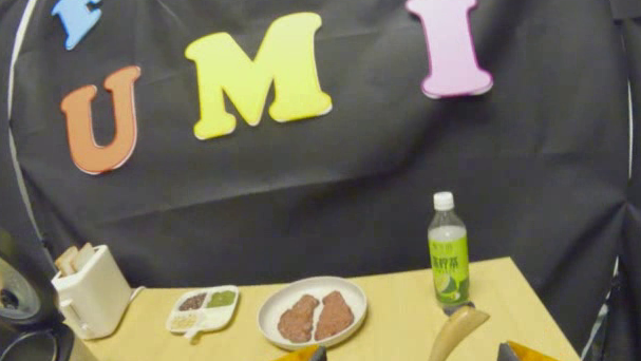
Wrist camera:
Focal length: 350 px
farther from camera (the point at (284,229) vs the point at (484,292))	point at (284,229)
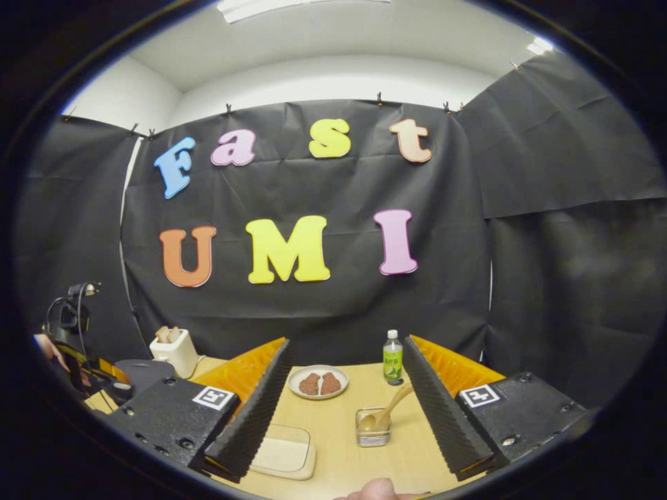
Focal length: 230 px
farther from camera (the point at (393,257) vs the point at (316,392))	point at (393,257)
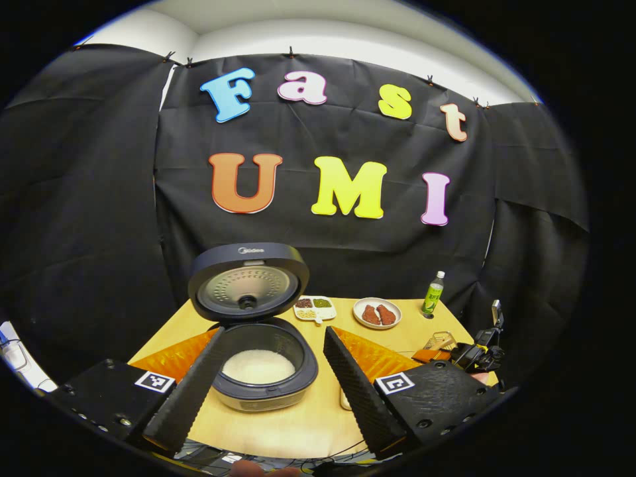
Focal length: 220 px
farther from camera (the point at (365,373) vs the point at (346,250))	point at (346,250)
